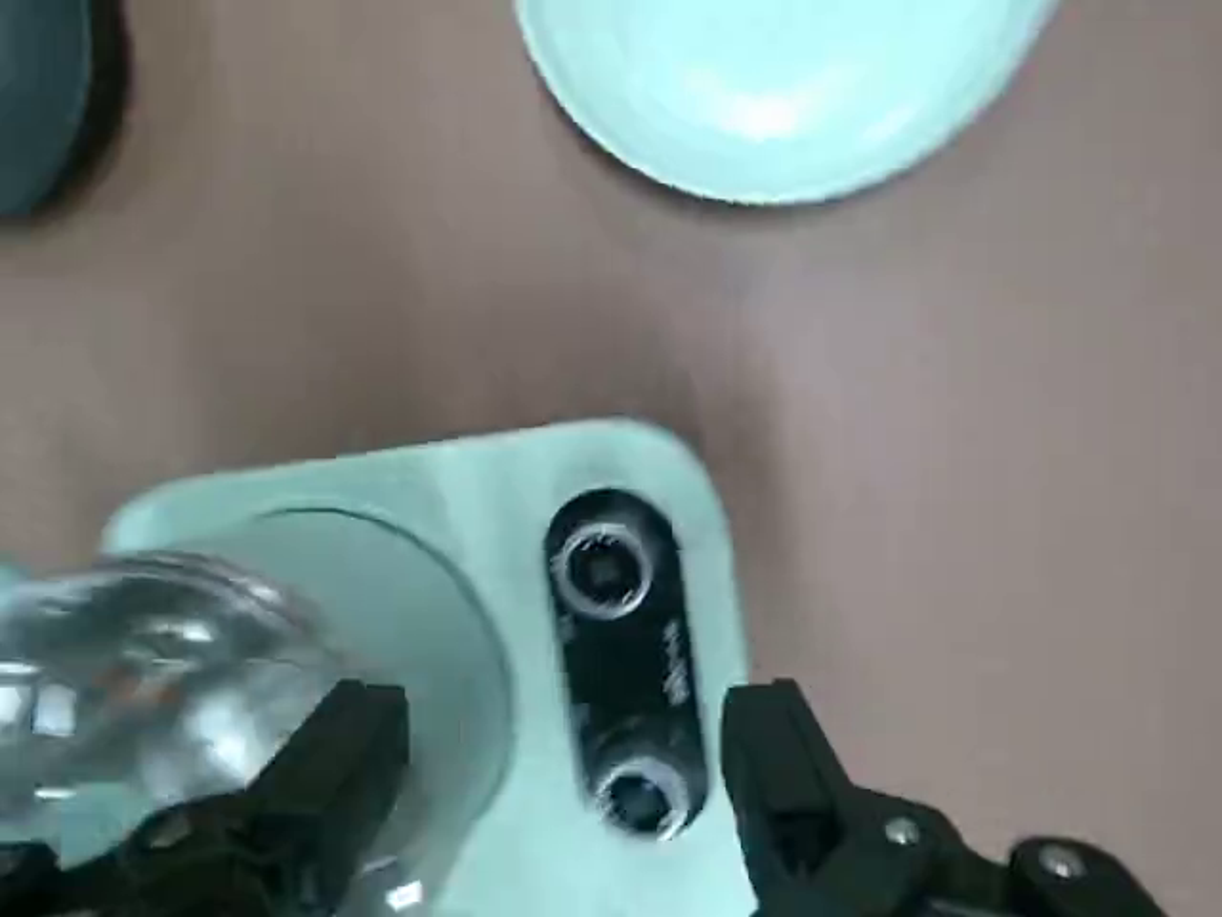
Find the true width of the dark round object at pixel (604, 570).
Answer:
around 3.3 cm
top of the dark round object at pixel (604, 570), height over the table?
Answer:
around 7.6 cm
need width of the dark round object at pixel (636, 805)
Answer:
around 2.4 cm
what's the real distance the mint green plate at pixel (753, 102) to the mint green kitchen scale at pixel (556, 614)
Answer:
around 21.5 cm
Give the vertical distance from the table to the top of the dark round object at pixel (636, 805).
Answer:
around 7.2 cm
